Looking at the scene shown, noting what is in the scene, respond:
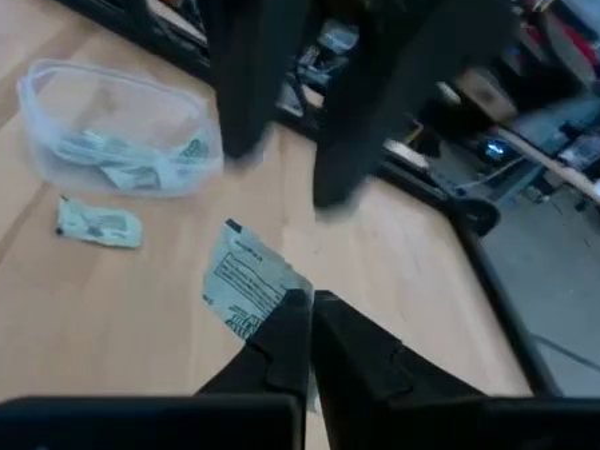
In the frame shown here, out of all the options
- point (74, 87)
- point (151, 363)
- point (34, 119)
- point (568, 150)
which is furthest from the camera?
point (568, 150)

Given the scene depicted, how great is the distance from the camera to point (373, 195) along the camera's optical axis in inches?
22.45

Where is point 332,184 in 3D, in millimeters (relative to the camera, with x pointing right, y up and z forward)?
(8, 11, 119)

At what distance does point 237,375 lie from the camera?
63 mm

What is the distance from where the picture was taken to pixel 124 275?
0.873 feet

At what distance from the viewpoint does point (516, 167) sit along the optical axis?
9.715 ft

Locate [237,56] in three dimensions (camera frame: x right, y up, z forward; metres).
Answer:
(-0.016, 0.041, 0.106)

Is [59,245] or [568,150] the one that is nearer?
[59,245]

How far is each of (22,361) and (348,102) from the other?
0.632ft

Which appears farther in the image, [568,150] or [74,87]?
[568,150]

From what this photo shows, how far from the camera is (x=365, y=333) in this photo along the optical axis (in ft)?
0.264

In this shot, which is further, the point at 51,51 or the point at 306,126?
the point at 306,126

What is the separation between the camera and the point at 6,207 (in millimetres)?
249

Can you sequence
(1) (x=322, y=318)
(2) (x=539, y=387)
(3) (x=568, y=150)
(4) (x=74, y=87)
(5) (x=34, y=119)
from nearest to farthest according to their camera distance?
(1) (x=322, y=318)
(5) (x=34, y=119)
(4) (x=74, y=87)
(2) (x=539, y=387)
(3) (x=568, y=150)

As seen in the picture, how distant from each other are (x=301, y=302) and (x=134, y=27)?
494 mm

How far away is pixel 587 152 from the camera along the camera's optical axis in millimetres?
2844

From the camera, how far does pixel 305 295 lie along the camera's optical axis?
4.07 inches

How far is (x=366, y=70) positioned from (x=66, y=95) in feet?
1.036

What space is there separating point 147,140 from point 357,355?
337 mm

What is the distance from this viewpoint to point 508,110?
0.586ft

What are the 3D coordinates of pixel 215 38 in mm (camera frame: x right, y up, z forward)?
(-23, 50, 117)

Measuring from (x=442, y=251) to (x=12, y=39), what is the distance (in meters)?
0.523

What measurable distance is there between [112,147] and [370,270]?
0.873 feet
